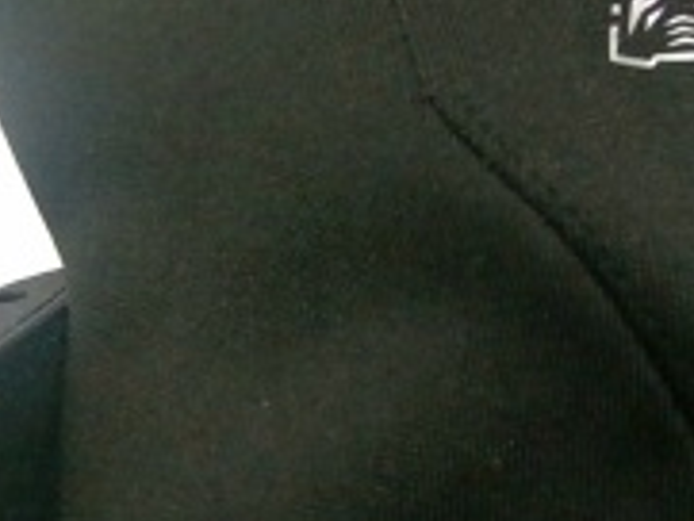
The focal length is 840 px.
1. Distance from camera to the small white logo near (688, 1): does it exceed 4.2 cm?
yes
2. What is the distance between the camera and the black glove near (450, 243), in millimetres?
73 mm
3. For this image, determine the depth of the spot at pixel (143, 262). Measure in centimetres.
8.4 cm
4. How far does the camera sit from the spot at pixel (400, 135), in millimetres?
75 mm
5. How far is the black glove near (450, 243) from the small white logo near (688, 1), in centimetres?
3.2 cm
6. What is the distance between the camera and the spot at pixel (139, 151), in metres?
0.087 m
